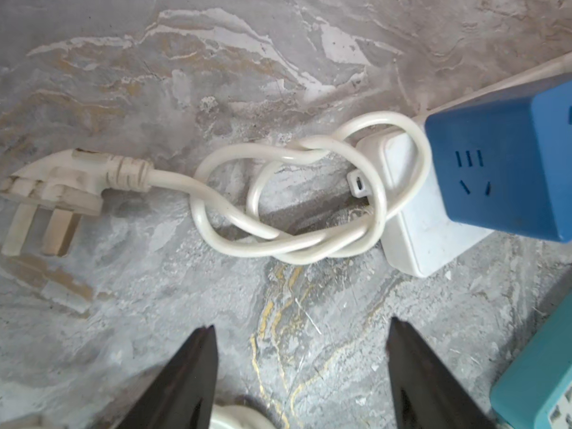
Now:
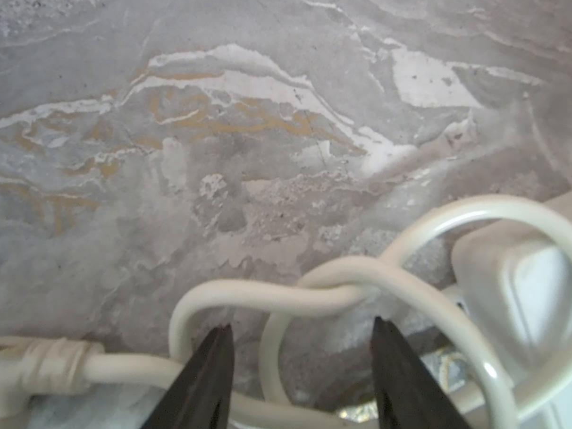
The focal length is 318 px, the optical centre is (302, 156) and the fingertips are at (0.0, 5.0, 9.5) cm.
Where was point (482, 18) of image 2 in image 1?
[371, 10]
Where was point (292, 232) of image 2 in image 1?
[262, 136]
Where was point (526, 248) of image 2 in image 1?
[391, 135]
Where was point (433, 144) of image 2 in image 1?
[344, 85]
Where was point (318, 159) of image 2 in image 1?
[277, 91]
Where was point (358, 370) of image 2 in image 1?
[304, 220]
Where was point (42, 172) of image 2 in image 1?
[79, 88]
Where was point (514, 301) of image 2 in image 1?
[385, 162]
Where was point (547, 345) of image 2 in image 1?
[402, 184]
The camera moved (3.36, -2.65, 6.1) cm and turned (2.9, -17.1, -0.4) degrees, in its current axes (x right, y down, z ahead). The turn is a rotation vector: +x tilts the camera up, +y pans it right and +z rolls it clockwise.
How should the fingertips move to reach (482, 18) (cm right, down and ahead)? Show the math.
In image 1: (371, 10)
Lens distortion: small
With the camera's turn undone = (371, 10) rotated by (-2.9, 17.1, 0.4) degrees = (479, 14)
Disparity in y = 14 - 18 = -4 px, too small to triangulate
Estimated depth ≈ 12.5 cm
Right of the camera ≈ 7.1 cm
Down from the camera ≈ -5.1 cm
Offset = (right, down, depth) - fingertips = (7.1, -5.1, 12.5) - (0.0, 5.0, 9.5) = (7.1, -10.1, 3.0) cm
Would closing now pinch that exact spot? no
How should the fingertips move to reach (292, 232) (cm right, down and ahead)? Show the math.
In image 1: (262, 136)
Lens distortion: small, but non-square pixels can throw off triangulation
Estimated depth ≈ 11.2 cm
Right of the camera ≈ -0.3 cm
Down from the camera ≈ 2.5 cm
Offset = (right, down, depth) - fingertips = (-0.3, 2.5, 11.2) - (0.0, 5.0, 9.5) = (-0.3, -2.5, 1.7) cm
Would closing now pinch that exact spot? no
